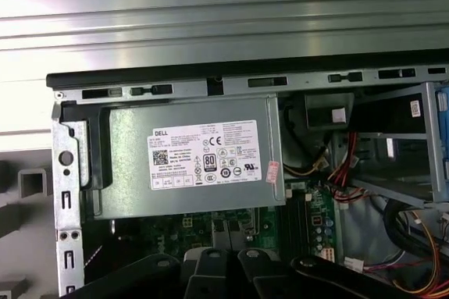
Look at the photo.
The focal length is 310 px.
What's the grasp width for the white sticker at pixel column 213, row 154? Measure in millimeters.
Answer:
41 mm.
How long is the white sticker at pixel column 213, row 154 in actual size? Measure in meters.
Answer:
0.077 m.
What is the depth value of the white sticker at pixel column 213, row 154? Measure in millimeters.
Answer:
216 mm.
